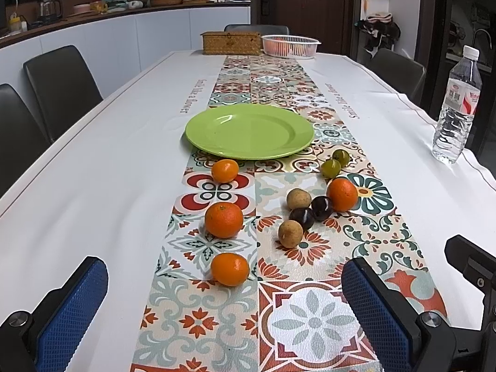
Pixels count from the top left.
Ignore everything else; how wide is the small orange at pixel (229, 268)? about 1.3 inches
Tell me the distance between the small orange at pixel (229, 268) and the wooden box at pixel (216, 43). about 44.8 inches
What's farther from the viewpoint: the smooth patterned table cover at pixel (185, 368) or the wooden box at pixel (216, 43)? the wooden box
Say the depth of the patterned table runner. about 7.4 inches
